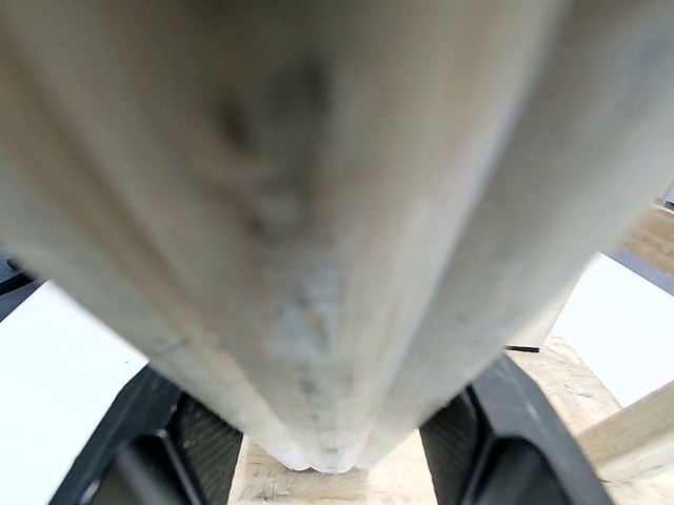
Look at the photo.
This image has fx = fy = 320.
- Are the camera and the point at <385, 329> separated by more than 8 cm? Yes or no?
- no
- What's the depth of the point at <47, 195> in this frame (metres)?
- Its depth is about 0.035 m.
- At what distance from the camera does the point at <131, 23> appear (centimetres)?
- It's roughly 2.7 cm from the lens.
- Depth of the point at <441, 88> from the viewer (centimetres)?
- I'd estimate 2.9 cm.
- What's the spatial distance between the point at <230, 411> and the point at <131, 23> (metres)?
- It comes to 0.064 m.
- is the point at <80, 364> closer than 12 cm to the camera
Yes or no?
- no
